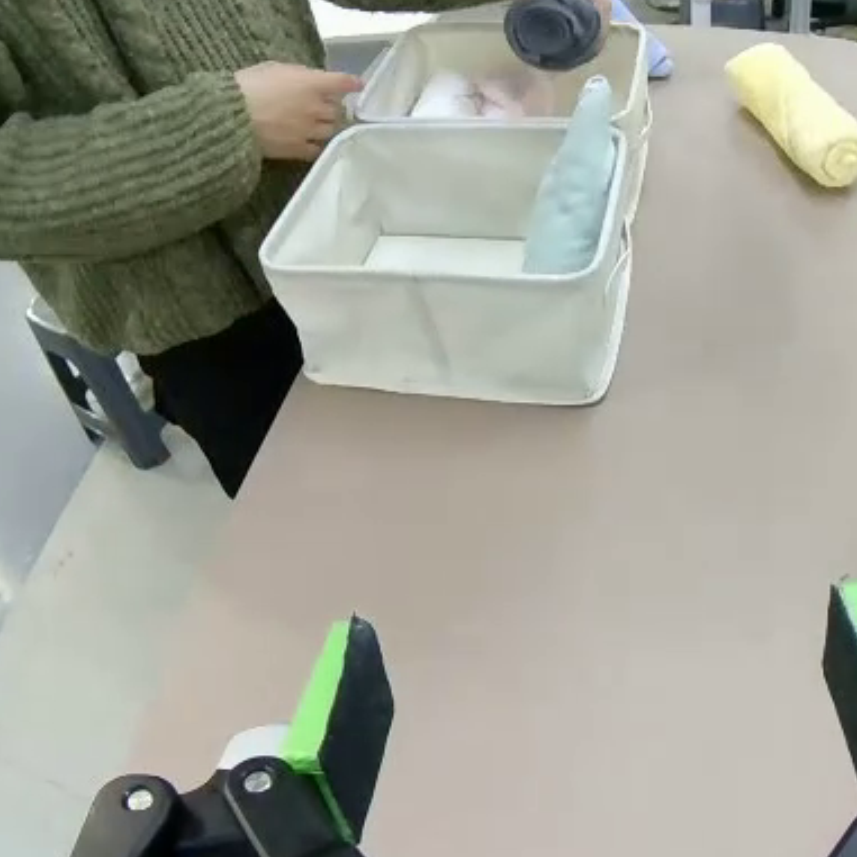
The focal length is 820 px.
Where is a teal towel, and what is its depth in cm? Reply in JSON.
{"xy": [570, 212], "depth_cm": 64.9}
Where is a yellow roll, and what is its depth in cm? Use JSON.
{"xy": [795, 109], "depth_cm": 83.0}
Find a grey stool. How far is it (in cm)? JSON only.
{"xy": [133, 415], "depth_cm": 174.4}
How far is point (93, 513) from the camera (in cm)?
174.2
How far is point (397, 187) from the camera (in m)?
0.805
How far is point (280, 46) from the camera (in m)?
0.722
